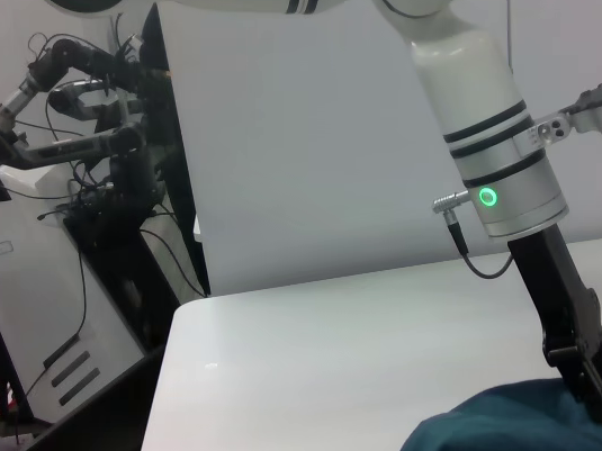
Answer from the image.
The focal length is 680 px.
From this vantage point, how far off is the spot at pixel 83,408?
a) 316.1 cm
b) 190.4 cm
c) 114.6 cm
d) 69.0 cm
=> d)
Ranking the spot at pixel 580,222 and the spot at pixel 131,278 by distance from the camera, which comes out farther?
a) the spot at pixel 580,222
b) the spot at pixel 131,278
=> b)
What's the z-distance of the spot at pixel 428,109 from the camera?
a) 79.8 cm
b) 49.6 cm
=> a)
Which of these two is further from the camera: the spot at pixel 199,325, the spot at pixel 127,345?
a) the spot at pixel 199,325
b) the spot at pixel 127,345
=> b)
Please compute the straight-line distance between the spot at pixel 428,109 and the spot at pixel 199,325.
a) 17.0 cm
b) 54.1 cm
c) 25.0 cm
d) 36.8 cm
=> d)
Estimate the distance from the camera to the spot at pixel 261,253.
a) 87.3 cm
b) 41.8 cm
c) 20.0 cm
d) 9.6 cm
=> a)
